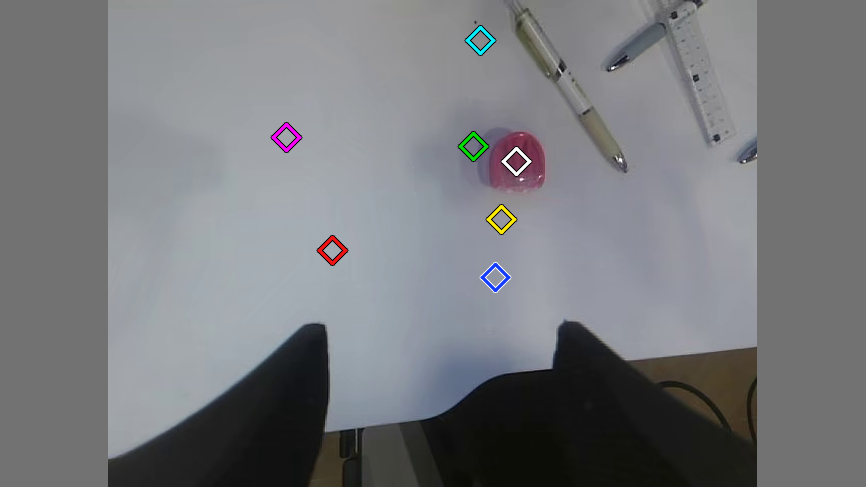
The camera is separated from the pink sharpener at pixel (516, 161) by 0.34 metres.
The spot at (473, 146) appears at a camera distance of 0.35 metres.
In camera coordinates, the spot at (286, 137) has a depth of 0.33 metres.
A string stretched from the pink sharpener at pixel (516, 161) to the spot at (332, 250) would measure 0.14 metres.
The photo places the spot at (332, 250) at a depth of 0.33 metres.
